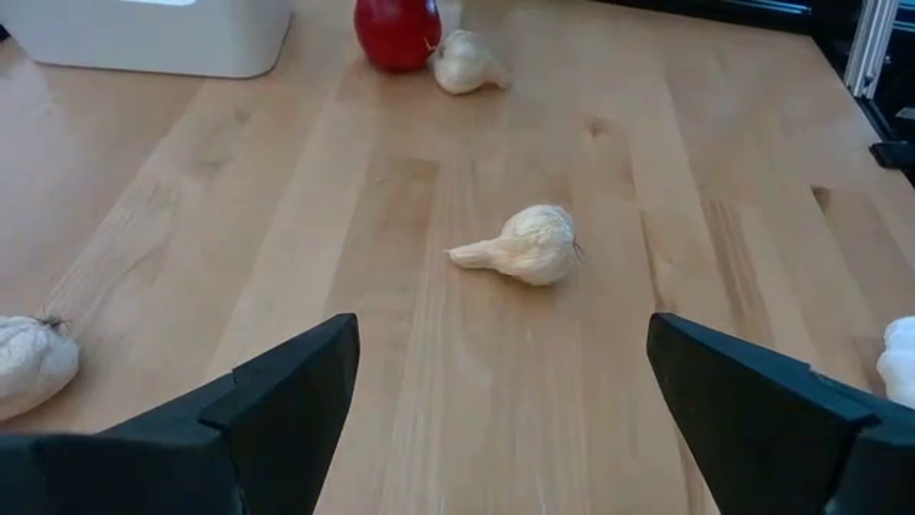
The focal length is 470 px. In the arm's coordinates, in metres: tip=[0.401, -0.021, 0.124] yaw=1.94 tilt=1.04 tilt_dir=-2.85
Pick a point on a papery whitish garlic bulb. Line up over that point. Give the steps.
Papery whitish garlic bulb: pixel (468, 69)
Going straight down, the gripper lands at: (451, 482)
Error right in the image: about 0.005 m
Error up in the image: about 0.282 m
Image right, in the arm's axes = (cos(yaw), sin(yaw)) = (cos(1.94), sin(1.94)) = (-0.361, 0.933)
Image up, in the arm's axes = (-sin(yaw), cos(yaw)) = (-0.933, -0.361)
Move = error right * image right + error up * image up = 0.005 * (-0.361, 0.933) + 0.282 * (-0.933, -0.361) = (-0.265, -0.097) m
New position = tip + move = (0.401, -0.021) + (-0.265, -0.097) = (0.136, -0.118) m
Length of the move = sqrt((-0.265)^2 + (-0.097)^2) = 0.282 m
Lined up before the move (within 0.02 m)? 0.282 >= 0.02, so no
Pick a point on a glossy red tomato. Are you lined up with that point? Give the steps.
Glossy red tomato: pixel (398, 23)
Going straight down, the gripper lands at: (451, 482)
Error right in the image: about -0.050 m
Error up in the image: about 0.306 m
Image right, in the arm's axes = (cos(yaw), sin(yaw)) = (cos(1.94), sin(1.94)) = (-0.361, 0.933)
Image up, in the arm's axes = (-sin(yaw), cos(yaw)) = (-0.933, -0.361)
Move = error right * image right + error up * image up = -0.050 * (-0.361, 0.933) + 0.306 * (-0.933, -0.361) = (-0.267, -0.157) m
New position = tip + move = (0.401, -0.021) + (-0.267, -0.157) = (0.134, -0.178) m
Length of the move = sqrt((-0.267)^2 + (-0.157)^2) = 0.310 m
Lined up (within 0.02 m)? 0.310 >= 0.02, so no
